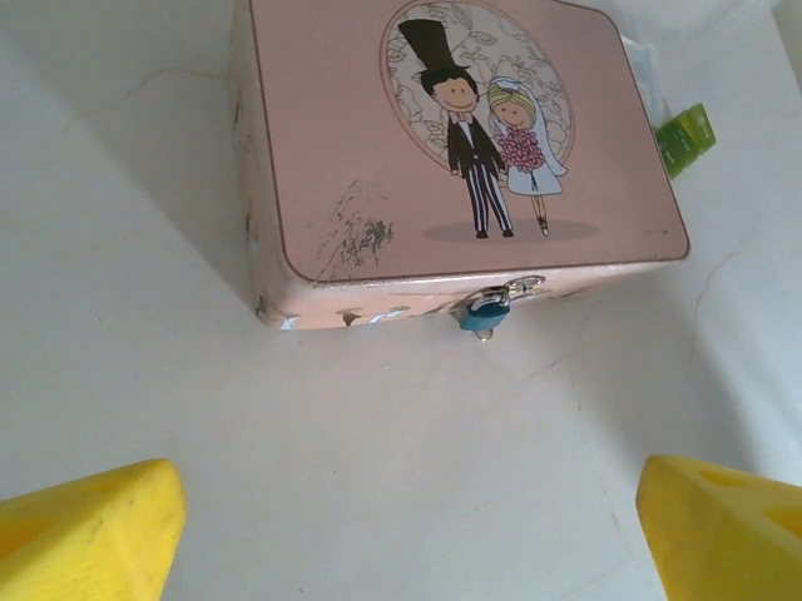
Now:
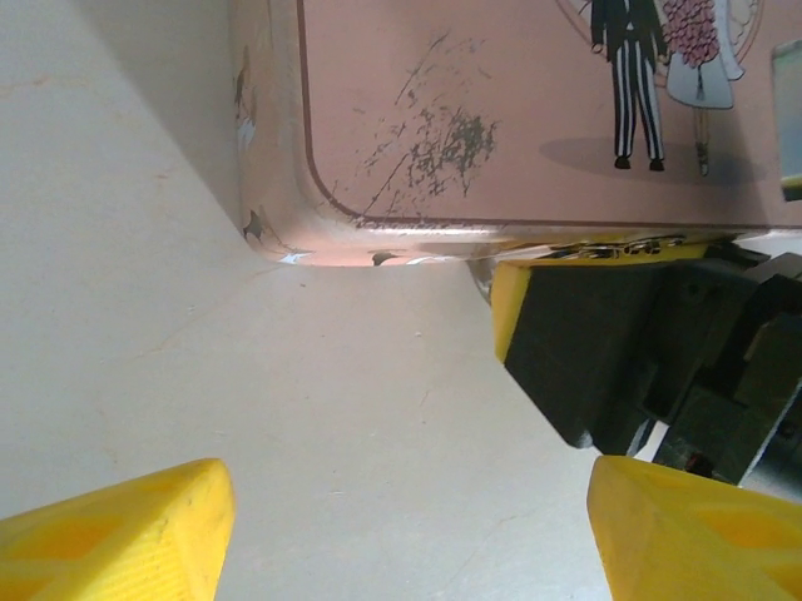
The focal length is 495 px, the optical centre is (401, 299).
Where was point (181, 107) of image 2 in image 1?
[209, 240]
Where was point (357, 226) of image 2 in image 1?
[314, 286]
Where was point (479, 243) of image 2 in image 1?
[399, 294]
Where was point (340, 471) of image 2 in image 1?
[342, 473]
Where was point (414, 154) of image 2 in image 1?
[343, 245]
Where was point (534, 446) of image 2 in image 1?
[494, 446]
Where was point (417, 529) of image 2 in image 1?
[408, 515]
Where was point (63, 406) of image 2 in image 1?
[150, 438]
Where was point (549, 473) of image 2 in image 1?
[511, 467]
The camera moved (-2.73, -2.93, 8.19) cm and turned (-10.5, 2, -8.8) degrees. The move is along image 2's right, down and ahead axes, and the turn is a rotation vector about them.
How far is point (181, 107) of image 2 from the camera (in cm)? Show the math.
In image 1: (209, 240)
Lens distortion: small
With the camera's turn undone = (209, 240) rotated by (10.5, -2, 8.8) degrees = (199, 111)
Disparity in x = 199 − 181 = 18 px
Pixels from centre = 199 − 401 = -202 px
Depth = (focal length × move right − pixels from centre × move ahead) / disparity = (495 × (-2.73) − (-202) × 8.19) / 18 = (-1351.35 − (-1654.38)) / 18 = 303.03 / 18 = 16.8 cm
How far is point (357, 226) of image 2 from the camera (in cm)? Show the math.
In image 1: (314, 286)
Lens distortion: small
With the camera's turn undone = (314, 286) rotated by (10.5, -2, 8.8) degrees = (304, 179)
Disparity in x = 304 − 357 = -53 px
Pixels from centre = 304 − 401 = -97 px
Depth = (focal length × move right − pixels from centre × move ahead) / disparity = (495 × (-2.73) − (-97) × 8.19) / (-53) = (-1351.35 − (-794.43)) / (-53) = -556.92 / (-53) = 10.5 cm
